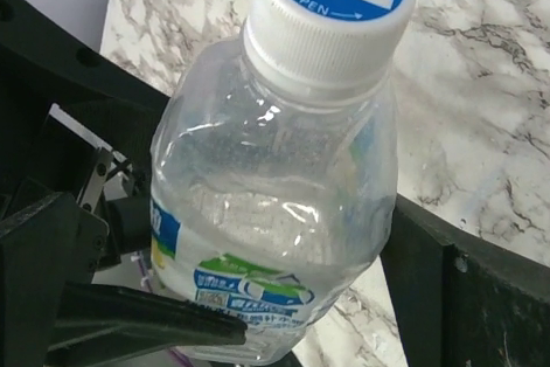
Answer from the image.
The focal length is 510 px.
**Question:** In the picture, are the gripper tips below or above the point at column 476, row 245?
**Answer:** above

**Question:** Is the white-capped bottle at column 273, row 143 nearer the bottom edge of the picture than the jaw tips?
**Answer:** no

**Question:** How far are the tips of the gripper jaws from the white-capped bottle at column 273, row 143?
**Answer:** approx. 44 mm

